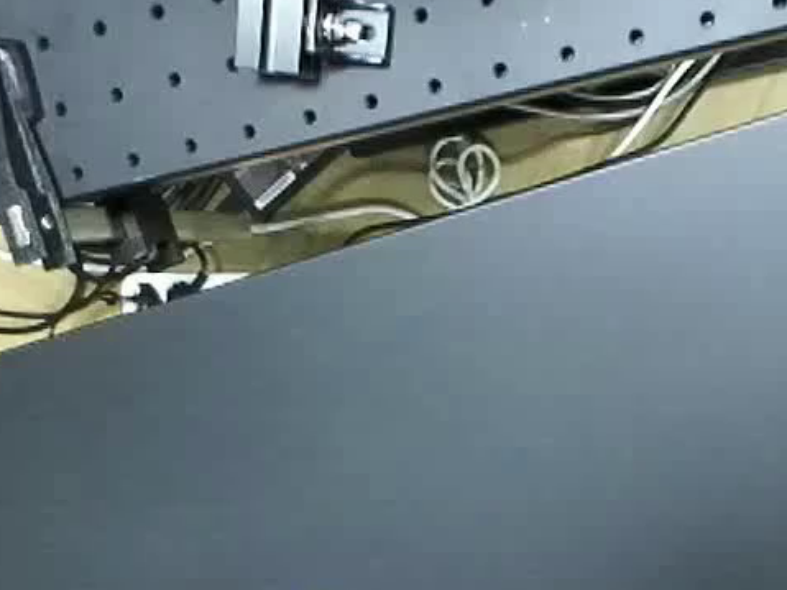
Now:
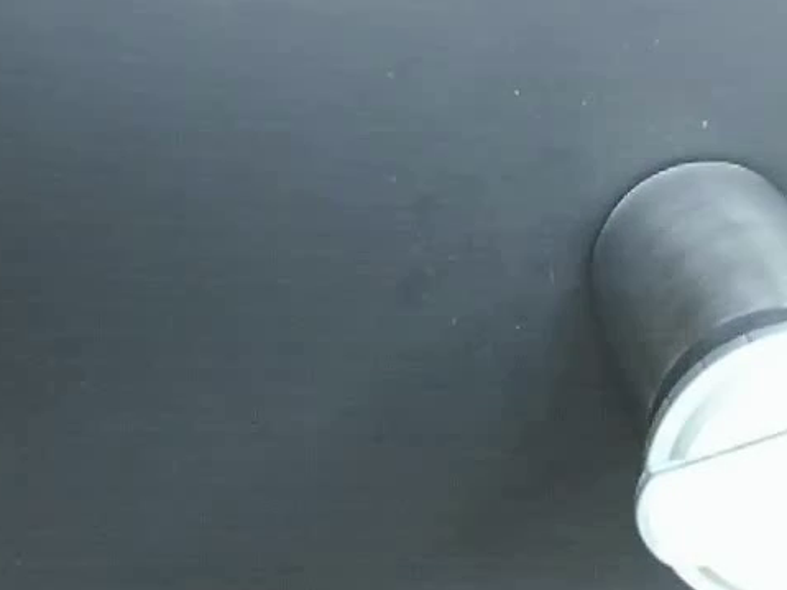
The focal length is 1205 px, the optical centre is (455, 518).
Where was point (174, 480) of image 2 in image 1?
out of view
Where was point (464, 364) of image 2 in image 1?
out of view
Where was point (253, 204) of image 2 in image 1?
out of view
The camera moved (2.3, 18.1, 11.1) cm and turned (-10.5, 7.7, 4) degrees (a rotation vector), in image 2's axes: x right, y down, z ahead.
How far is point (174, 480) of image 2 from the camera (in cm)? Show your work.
Match in image 1: out of view, so can't triangulate
Depth ~ 60.6 cm
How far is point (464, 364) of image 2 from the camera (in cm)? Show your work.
Match in image 1: out of view, so can't triangulate
Depth ~ 57.1 cm
